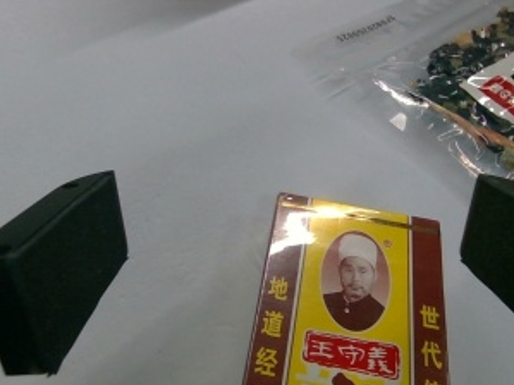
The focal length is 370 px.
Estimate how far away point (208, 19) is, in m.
0.221
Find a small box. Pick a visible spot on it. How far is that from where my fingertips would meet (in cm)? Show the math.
Where the fingertips would meet: at (301, 204), depth ≈ 11.2 cm
Small box: at (349, 344), depth ≈ 10.9 cm
Forward = object depth - fingertip depth = 10.9 - 11.2 = -0.3 cm
Right of the fingertips ≈ 1.4 cm
Down from the fingertips ≈ 4.1 cm
Straight-line distance = sqrt(forward^2 + right^2 + down^2) = sqrt((-0.3)^2 + 1.4^2 + 4.1^2) = 4.3 cm
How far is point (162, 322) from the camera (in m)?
0.132
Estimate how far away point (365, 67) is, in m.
0.207
